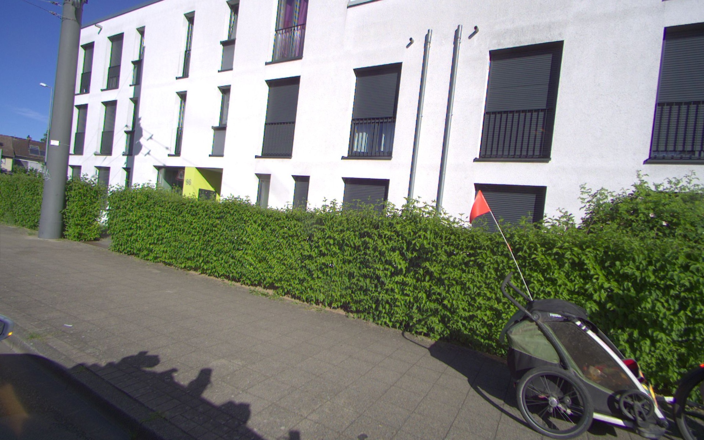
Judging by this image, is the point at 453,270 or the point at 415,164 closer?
the point at 453,270

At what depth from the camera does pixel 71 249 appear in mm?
8720

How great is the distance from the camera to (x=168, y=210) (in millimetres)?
7737

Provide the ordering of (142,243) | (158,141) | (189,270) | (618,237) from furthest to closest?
(158,141) > (142,243) > (189,270) > (618,237)

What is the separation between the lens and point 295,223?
5948 mm

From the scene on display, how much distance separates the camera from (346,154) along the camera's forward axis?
9809mm

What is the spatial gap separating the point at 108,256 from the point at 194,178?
17.2 ft

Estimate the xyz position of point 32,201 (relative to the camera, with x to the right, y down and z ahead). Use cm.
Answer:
(-993, -86, 1118)

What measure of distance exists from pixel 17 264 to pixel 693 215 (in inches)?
399

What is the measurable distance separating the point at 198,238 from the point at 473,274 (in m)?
5.48

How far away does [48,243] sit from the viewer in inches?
368

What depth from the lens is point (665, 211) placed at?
439 centimetres

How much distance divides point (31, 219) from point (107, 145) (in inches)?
242

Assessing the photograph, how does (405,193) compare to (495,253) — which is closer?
(495,253)

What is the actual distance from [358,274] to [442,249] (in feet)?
4.26

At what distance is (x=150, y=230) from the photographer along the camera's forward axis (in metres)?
8.11

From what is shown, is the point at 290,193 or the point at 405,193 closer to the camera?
the point at 405,193

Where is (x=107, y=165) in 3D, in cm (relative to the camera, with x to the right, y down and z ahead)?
(-1081, -273, 1592)

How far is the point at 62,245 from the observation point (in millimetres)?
9261

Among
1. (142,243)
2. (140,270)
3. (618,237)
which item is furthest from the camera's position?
(142,243)

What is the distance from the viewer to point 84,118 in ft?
58.0

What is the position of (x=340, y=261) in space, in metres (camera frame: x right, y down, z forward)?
(-0.20, 0.46, 5.53)

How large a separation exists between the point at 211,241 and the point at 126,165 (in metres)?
10.9
